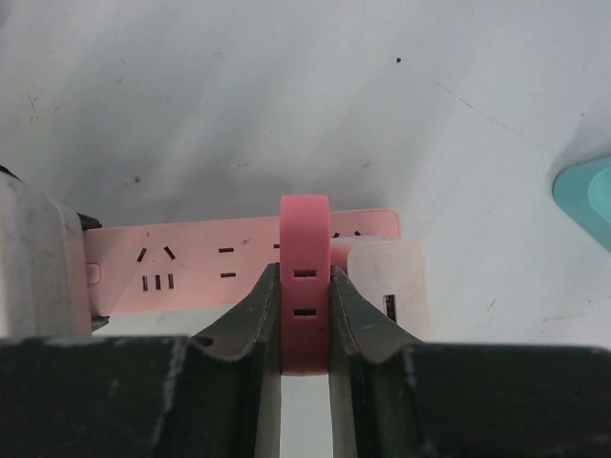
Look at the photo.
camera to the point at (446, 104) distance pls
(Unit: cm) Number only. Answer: 23.2
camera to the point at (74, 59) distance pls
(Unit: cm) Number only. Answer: 20.8
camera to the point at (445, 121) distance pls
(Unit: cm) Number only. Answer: 23.1
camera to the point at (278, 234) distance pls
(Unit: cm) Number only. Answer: 19.2
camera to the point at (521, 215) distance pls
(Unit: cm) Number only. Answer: 23.7
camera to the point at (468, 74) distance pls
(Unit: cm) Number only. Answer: 23.3
